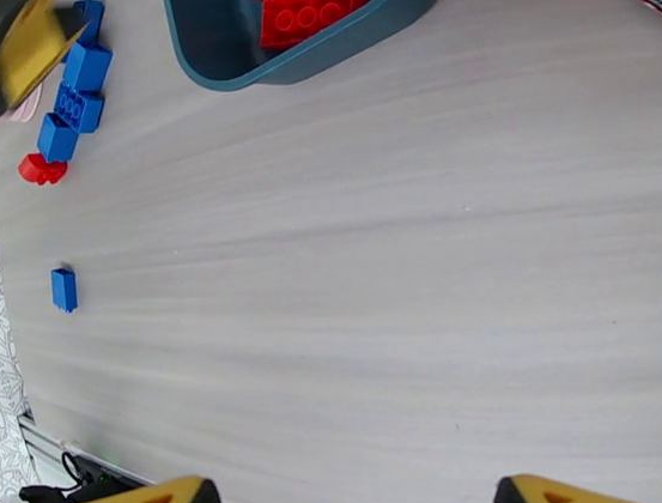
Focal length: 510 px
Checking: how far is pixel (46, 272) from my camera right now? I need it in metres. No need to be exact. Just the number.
0.52
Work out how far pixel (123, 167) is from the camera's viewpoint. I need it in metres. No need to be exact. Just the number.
0.41
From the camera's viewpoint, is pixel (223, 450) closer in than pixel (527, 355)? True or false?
false
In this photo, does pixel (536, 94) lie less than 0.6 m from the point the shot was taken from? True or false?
true
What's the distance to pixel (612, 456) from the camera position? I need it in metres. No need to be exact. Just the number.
0.23
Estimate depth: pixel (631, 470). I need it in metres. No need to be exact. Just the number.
0.23
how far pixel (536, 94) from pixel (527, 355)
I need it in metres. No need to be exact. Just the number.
0.14
